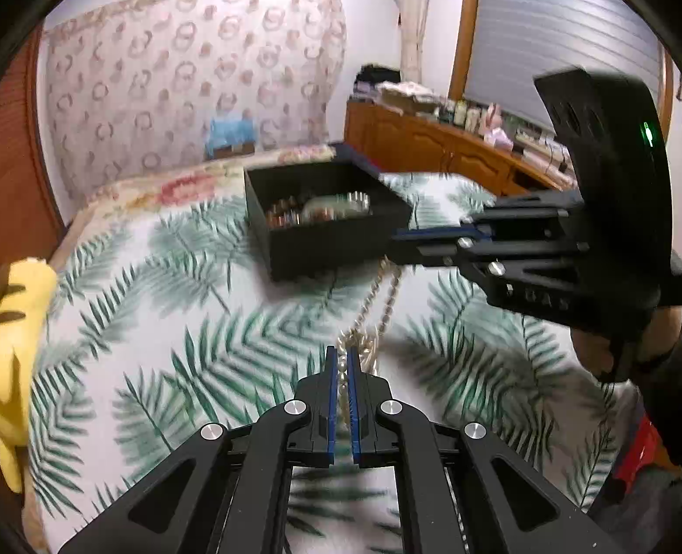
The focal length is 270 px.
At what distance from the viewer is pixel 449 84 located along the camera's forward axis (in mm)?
1505

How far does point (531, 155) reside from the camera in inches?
47.29

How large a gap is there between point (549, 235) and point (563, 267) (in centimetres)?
5.2

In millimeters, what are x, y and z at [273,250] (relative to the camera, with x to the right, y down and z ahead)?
(-49, -20, 191)

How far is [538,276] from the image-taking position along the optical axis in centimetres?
9.0

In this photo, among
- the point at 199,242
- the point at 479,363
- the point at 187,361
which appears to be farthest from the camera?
the point at 199,242

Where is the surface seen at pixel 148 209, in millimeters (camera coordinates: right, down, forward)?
(-743, -270, 822)

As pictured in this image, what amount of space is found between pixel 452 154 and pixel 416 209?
1262 millimetres

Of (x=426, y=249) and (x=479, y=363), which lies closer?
(x=426, y=249)

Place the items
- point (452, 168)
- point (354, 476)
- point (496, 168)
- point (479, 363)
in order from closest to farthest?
point (354, 476), point (479, 363), point (496, 168), point (452, 168)

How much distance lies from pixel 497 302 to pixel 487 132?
1.64 m

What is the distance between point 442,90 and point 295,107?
1.14 metres

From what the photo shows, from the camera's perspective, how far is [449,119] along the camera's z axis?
151.8cm

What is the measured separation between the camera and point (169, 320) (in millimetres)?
176

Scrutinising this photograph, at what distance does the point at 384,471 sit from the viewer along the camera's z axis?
11.9 centimetres

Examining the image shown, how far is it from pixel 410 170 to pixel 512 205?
1663 mm

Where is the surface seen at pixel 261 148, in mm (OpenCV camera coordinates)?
(-618, -1008, 1870)

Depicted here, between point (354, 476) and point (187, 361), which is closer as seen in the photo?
point (354, 476)

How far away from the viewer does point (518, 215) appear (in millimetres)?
132

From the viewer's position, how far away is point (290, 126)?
185.4 centimetres

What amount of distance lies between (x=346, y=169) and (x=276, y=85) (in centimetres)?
190.4

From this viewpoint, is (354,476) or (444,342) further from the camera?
(444,342)

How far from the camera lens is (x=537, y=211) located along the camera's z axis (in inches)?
5.06
